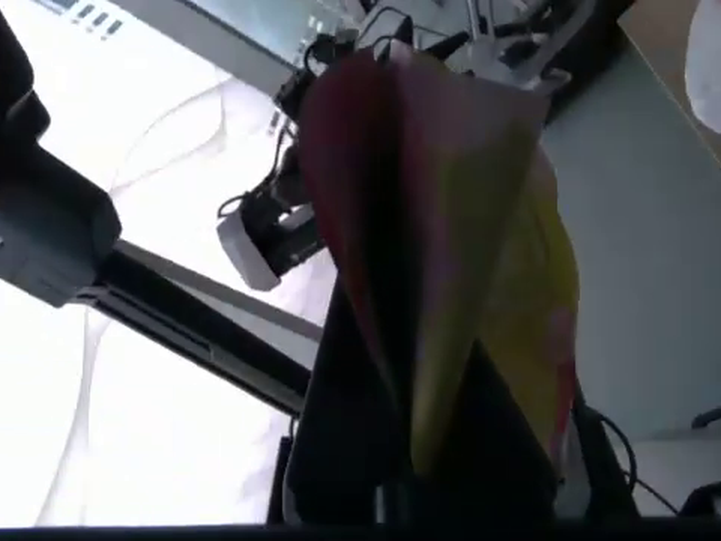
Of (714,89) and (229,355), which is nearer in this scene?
(229,355)

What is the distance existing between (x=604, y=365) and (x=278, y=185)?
120.5 cm

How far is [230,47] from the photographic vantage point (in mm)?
2751

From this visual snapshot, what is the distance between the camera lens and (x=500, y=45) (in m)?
2.105

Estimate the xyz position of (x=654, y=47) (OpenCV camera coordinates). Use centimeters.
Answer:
(42.7, -32.5, 72.4)

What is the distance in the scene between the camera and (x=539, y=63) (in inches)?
78.20

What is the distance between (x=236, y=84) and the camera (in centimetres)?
279.8

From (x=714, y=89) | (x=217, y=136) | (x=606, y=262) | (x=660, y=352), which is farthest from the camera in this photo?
(x=217, y=136)

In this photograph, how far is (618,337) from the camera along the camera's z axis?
4.733 ft

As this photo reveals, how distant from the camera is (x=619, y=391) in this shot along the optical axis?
1351mm

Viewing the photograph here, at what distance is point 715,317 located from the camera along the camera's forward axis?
122.6cm

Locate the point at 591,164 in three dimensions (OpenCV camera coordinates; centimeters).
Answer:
(85.5, -39.4, 184.4)

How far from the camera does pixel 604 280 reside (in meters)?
1.569

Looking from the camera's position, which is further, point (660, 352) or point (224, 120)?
point (224, 120)

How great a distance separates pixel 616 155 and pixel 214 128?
6.453 ft

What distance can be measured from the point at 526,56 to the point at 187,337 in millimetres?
2206

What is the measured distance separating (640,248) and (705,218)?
0.185 metres

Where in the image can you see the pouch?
(448, 271)
